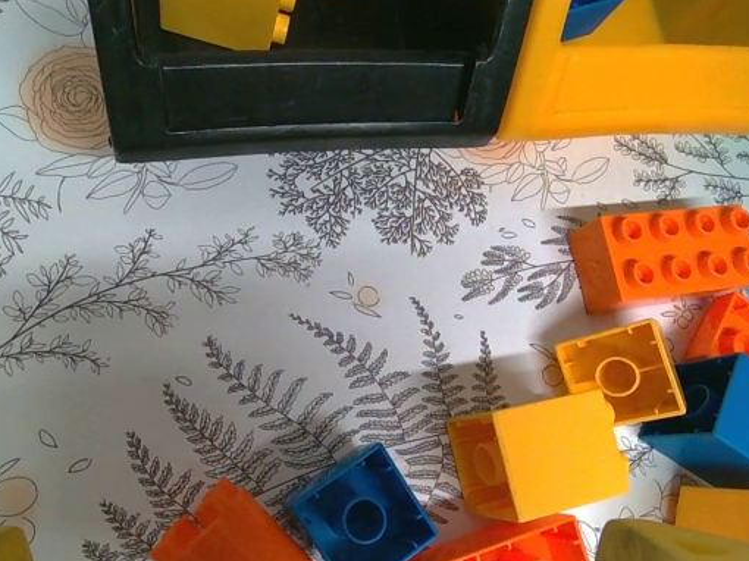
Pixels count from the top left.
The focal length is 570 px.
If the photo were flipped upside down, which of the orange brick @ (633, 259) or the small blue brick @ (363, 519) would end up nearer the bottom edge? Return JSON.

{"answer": "the orange brick"}

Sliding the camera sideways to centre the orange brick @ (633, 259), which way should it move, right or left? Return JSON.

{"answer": "right"}

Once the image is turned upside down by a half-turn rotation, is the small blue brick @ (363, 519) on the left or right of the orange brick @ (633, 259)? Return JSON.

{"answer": "right"}

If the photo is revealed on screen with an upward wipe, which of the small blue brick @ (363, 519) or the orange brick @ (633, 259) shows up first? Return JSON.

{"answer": "the small blue brick"}

